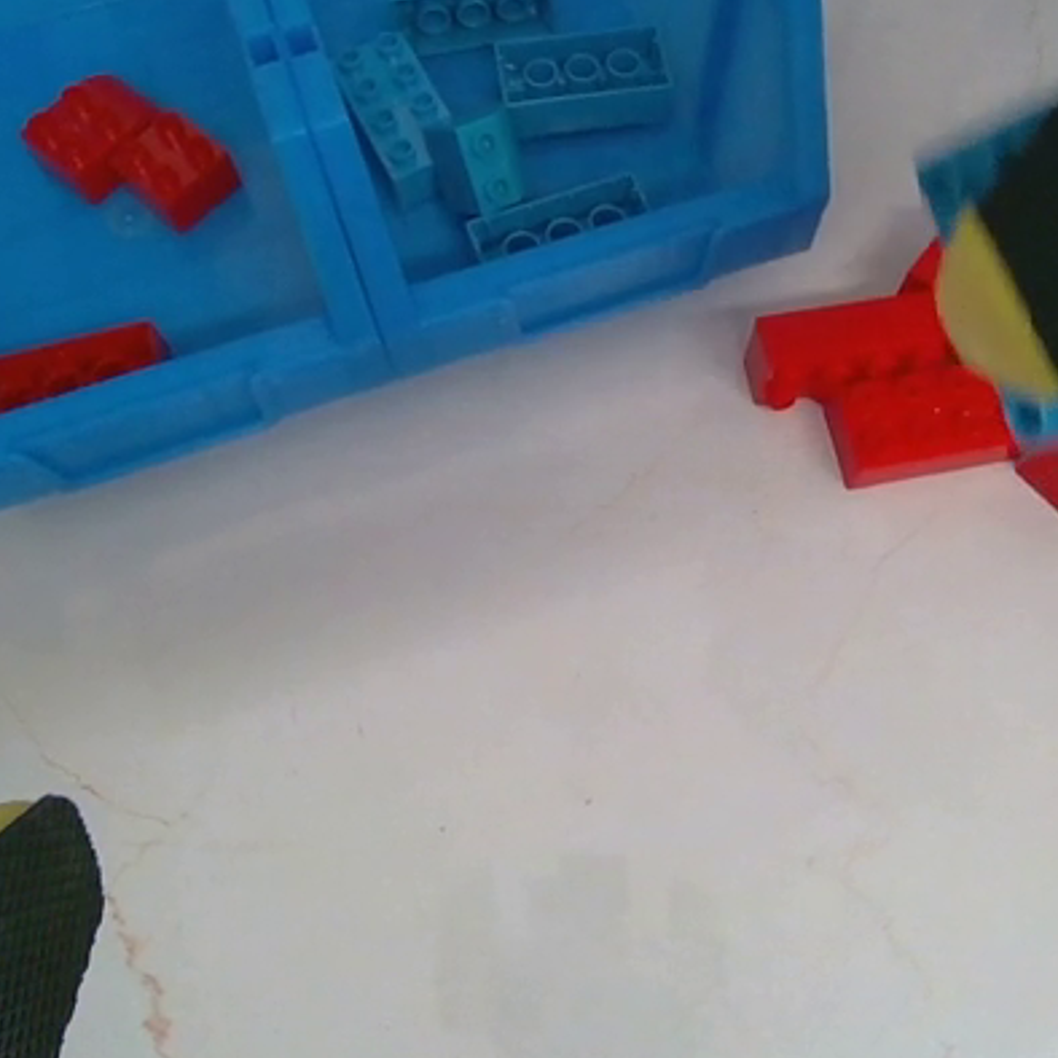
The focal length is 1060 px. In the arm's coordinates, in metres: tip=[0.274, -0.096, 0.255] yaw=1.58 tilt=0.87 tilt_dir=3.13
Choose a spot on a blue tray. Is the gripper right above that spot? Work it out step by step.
Blue tray: at (132, 430)
Going straight down, the gripper lands at: (588, 907)
Gap right in the image ≈ -0.138 m
Gap up in the image ≈ 0.134 m
Image right, in the arm's axes = (cos(yaw), sin(yaw)) = (cos(1.58), sin(1.58)) = (-0.009, 1.000)
Image up, in the arm's axes = (-sin(yaw), cos(yaw)) = (-1.000, -0.009)
Move = gap right × image right + gap up × image up = -0.138 × (-0.009, 1.000) + 0.134 × (-1.000, -0.009) = (-0.133, -0.139) m
Goal = tip + move = (0.274, -0.096) + (-0.133, -0.139) = (0.141, -0.235) m
Length of the move = √((-0.133)² + (-0.139)²) = 0.192 m
Lined up (within 0.02 m)? 0.192 ≥ 0.02, so no
